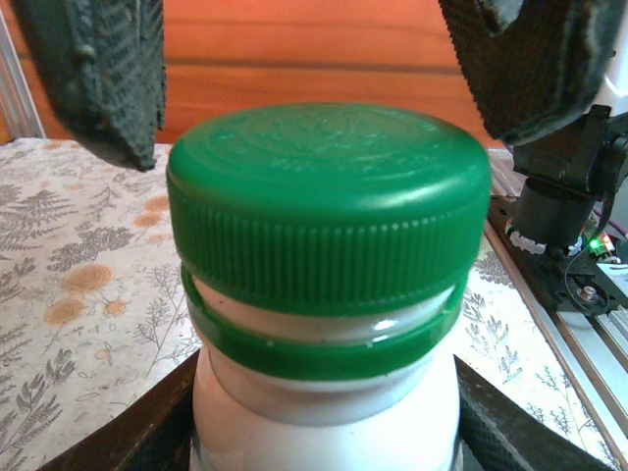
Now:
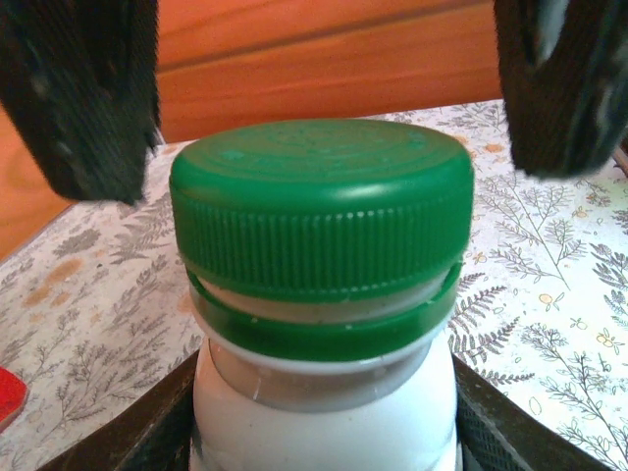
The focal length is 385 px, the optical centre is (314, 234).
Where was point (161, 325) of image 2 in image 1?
[19, 336]
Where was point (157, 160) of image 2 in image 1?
[35, 154]
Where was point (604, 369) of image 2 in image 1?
hidden
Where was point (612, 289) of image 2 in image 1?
[471, 323]
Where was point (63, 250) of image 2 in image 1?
out of view
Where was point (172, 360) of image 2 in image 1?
[30, 377]
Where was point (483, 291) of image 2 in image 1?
hidden
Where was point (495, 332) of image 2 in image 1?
hidden
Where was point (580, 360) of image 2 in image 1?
hidden
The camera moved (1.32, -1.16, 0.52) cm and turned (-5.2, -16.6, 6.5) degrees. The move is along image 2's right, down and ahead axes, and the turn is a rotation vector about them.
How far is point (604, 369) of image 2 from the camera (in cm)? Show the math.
Same point in image 1: hidden, so can't triangulate
Depth by eye ≈ 21.7 cm
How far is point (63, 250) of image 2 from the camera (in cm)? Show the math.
Same point in image 1: out of view, so can't triangulate
Depth by eye ≈ 48.3 cm
